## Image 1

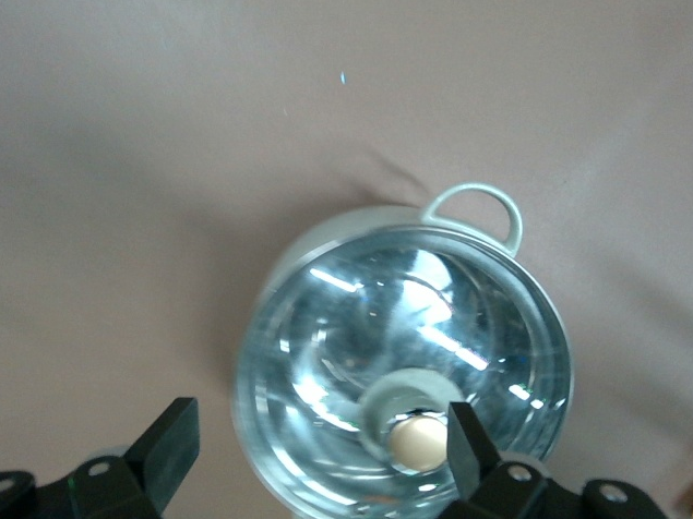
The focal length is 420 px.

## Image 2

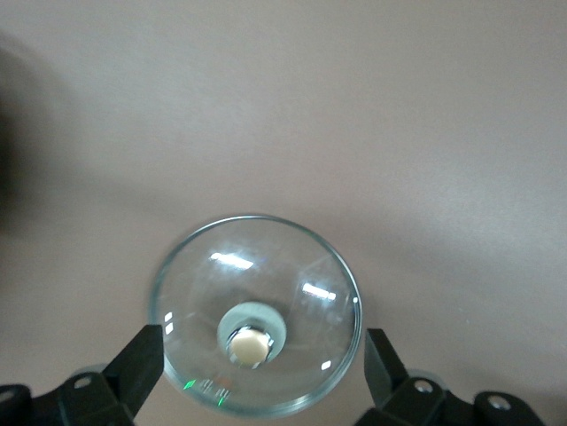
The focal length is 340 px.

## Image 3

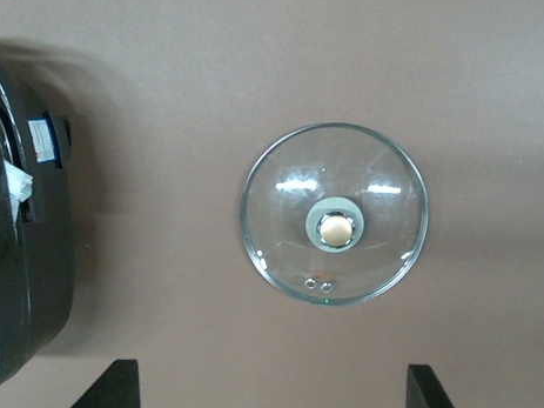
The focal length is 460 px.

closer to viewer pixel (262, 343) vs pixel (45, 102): Pixel (45, 102)
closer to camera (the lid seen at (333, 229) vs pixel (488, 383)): The lid seen at (333, 229)
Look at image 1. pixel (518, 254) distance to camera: 419 mm
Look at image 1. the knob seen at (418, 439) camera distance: 235 mm
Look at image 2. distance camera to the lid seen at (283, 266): 383 mm
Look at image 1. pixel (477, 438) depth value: 122 mm
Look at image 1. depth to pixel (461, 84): 388 mm
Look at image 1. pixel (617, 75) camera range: 391 mm
